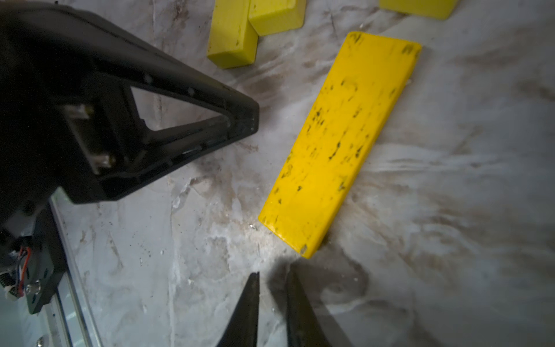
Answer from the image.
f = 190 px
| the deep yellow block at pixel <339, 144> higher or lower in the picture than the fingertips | Higher |
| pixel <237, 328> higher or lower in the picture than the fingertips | Lower |
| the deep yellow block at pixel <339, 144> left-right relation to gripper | Right |
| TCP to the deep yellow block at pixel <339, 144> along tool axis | 0.6 inches |
